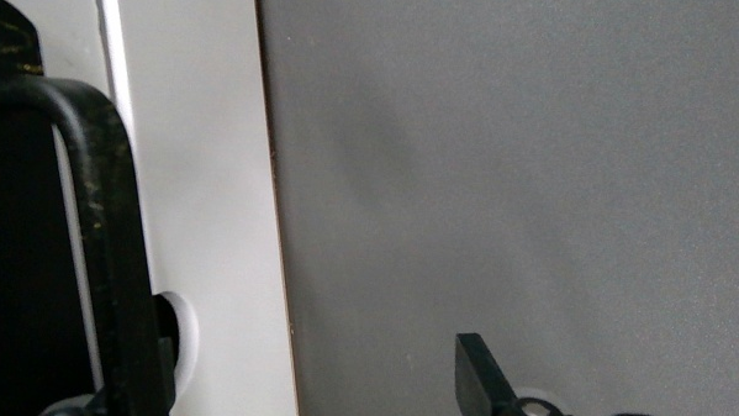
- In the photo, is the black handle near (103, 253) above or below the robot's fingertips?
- Above
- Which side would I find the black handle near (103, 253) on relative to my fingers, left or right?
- Left
